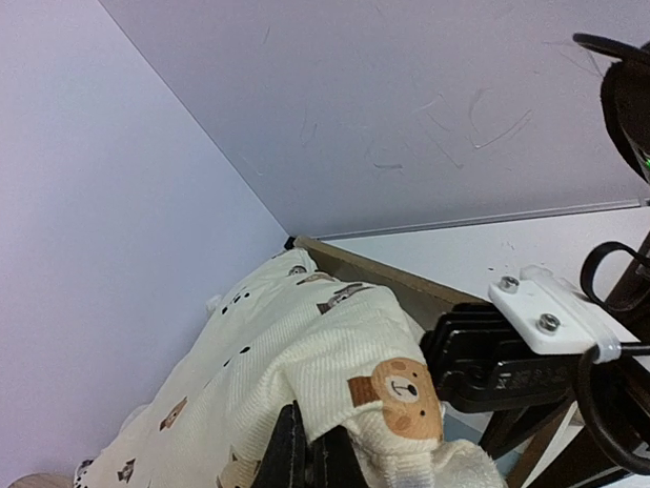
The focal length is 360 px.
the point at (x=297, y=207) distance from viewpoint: 71 centimetres.
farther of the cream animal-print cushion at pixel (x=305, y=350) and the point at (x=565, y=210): The point at (x=565, y=210).
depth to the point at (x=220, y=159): 68 centimetres.
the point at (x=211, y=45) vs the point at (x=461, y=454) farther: The point at (x=211, y=45).
